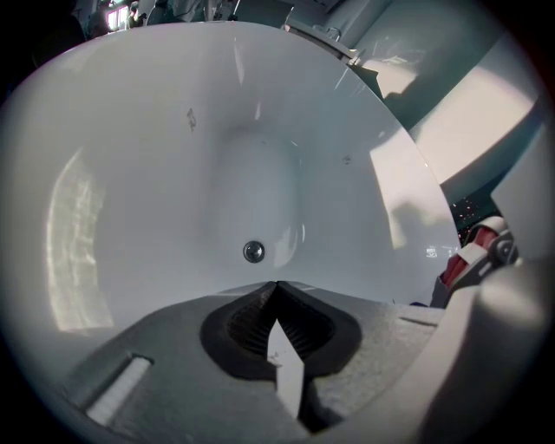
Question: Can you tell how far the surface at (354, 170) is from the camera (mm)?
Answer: 395 mm

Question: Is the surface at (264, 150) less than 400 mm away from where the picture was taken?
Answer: no

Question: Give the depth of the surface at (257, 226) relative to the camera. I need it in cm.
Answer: 42.5 cm

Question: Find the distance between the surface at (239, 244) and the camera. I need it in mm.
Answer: 384 mm

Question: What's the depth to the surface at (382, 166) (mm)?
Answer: 327 mm

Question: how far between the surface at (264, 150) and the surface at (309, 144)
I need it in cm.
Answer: 21.3 cm

